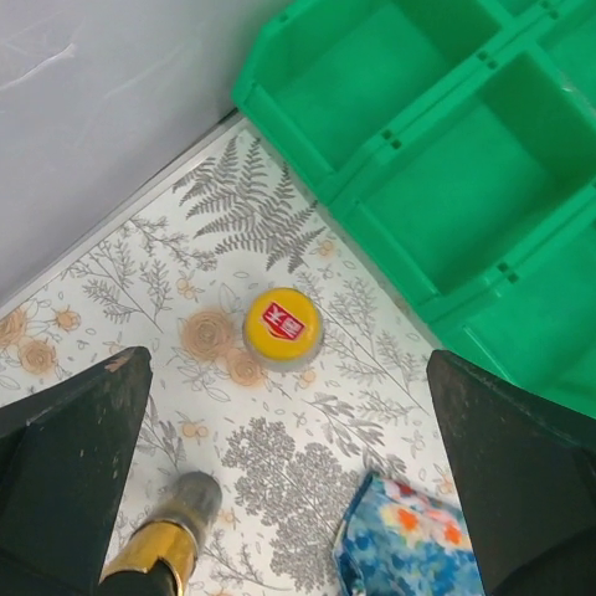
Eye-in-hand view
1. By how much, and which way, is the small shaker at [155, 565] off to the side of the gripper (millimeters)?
Left: 64 mm
